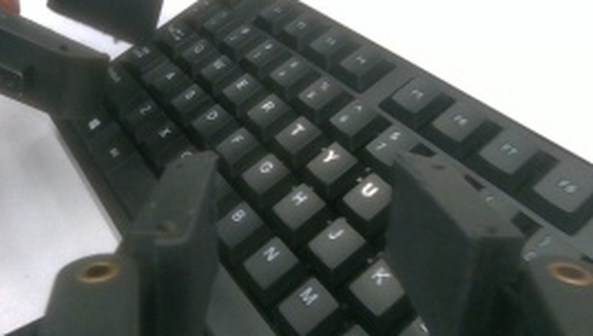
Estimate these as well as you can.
Input: depth of the spot at pixel (288, 162)
Answer in a sentence.
Output: From the viewpoint of this photo, the spot at pixel (288, 162) is 17.6 centimeters away.
Input: Now determine: the spot at pixel (29, 93) or the spot at pixel (189, 80), which is farther from the camera? Answer in a sentence.
Output: Comparing how far the spot at pixel (29, 93) and the spot at pixel (189, 80) are from the camera, the farther is the spot at pixel (189, 80).
Input: Estimate the camera's range to the spot at pixel (109, 120). Answer in a sentence.
Output: The spot at pixel (109, 120) has a depth from the camera of 20.8 centimeters.
Input: What's the depth to the spot at pixel (74, 177)? Answer in a sentence.
Output: The camera depth at the spot at pixel (74, 177) is 21.7 centimeters.
Input: Estimate the distance from the camera to the spot at pixel (248, 14). Answer in a sentence.
Output: The spot at pixel (248, 14) appears at a camera distance of 23.6 centimeters.
Input: Roughly how far is the spot at pixel (74, 177) from the spot at pixel (29, 317) in the actual scene? Answer in a sentence.
Output: Measured in 3D, the distance from the spot at pixel (74, 177) to the spot at pixel (29, 317) is 6.5 centimeters.
Input: What distance is the spot at pixel (29, 317) from the camera at? Tell me briefly.
Output: The depth of the spot at pixel (29, 317) is 17.9 centimeters.
